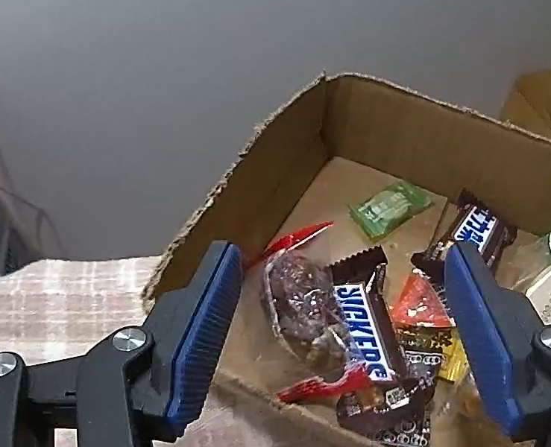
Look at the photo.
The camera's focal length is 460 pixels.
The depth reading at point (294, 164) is 9.9 inches.
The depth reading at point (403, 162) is 10.3 inches.
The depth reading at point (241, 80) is 25.2 inches.
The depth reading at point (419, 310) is 8.0 inches.
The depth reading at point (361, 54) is 25.2 inches.
